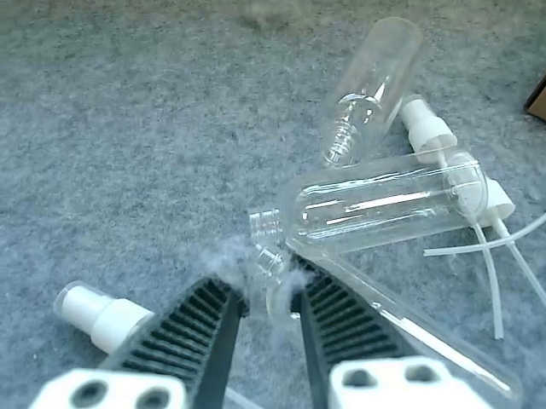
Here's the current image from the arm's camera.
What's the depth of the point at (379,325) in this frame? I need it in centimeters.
Estimated at 9.8 centimeters.
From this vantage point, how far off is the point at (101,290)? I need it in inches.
Depth: 7.6 inches.
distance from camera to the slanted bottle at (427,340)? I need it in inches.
Maybe 5.5 inches.
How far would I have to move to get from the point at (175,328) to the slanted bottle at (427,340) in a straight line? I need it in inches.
Just about 3.6 inches.
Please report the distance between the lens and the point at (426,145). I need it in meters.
Depth: 0.218 meters.
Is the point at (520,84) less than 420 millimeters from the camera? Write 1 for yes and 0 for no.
1
